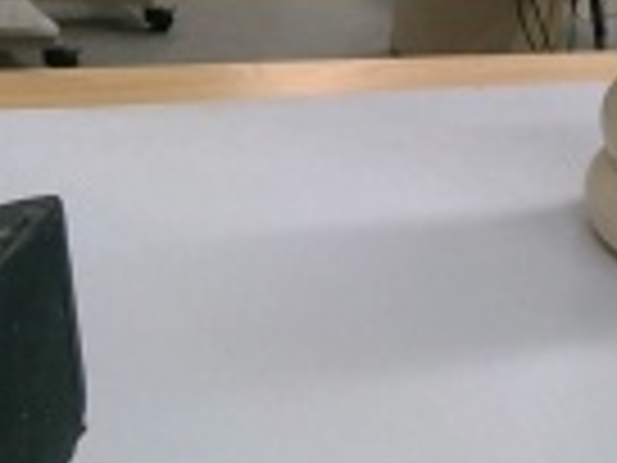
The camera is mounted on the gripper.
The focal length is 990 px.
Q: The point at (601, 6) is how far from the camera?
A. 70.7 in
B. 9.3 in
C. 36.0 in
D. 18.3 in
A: A.
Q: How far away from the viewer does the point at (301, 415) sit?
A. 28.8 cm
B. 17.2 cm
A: A.
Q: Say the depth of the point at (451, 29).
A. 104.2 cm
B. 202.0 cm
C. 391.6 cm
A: B.
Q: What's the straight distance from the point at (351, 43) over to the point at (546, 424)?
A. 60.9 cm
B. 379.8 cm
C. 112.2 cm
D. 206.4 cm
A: D.
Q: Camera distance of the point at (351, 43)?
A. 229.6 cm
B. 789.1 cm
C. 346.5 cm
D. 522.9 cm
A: A.
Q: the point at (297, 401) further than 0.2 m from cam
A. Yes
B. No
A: A.
